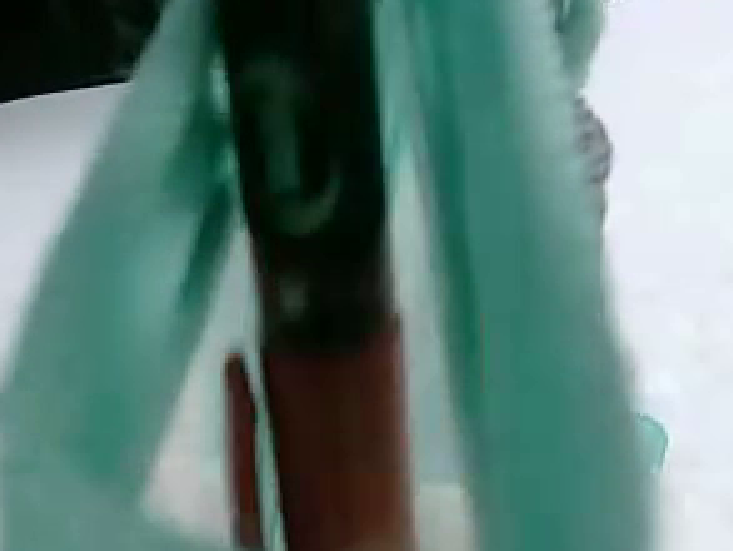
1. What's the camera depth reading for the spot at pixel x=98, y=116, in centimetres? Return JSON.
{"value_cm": 47.9}
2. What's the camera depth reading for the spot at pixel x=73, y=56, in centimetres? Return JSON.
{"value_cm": 64.0}
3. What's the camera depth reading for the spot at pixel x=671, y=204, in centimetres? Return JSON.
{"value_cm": 44.8}
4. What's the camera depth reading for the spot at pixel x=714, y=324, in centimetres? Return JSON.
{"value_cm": 39.4}
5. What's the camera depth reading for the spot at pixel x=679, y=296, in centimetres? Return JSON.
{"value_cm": 40.3}
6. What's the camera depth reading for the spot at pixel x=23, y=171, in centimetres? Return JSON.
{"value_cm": 44.3}
